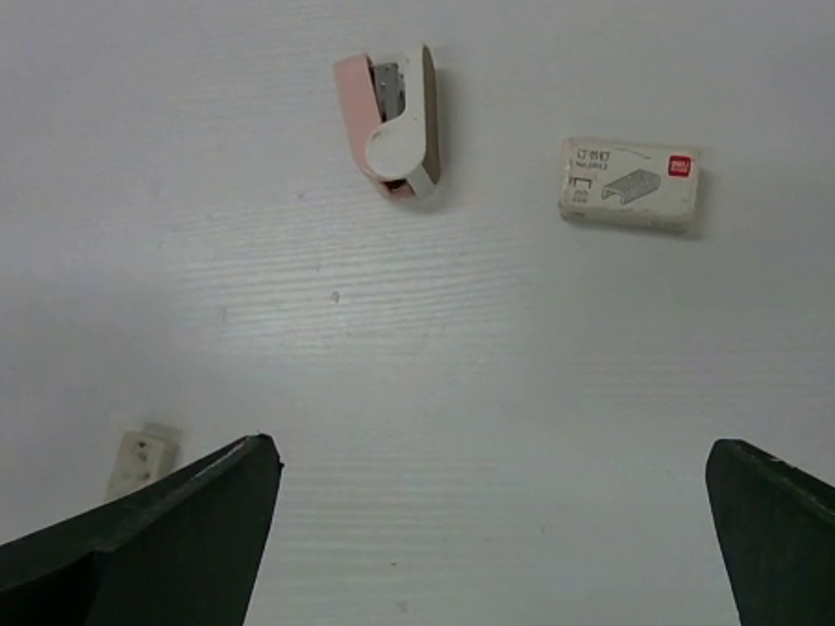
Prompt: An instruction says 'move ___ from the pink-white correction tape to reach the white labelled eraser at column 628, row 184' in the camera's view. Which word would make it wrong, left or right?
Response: left

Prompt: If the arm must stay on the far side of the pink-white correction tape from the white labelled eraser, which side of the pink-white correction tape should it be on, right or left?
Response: left

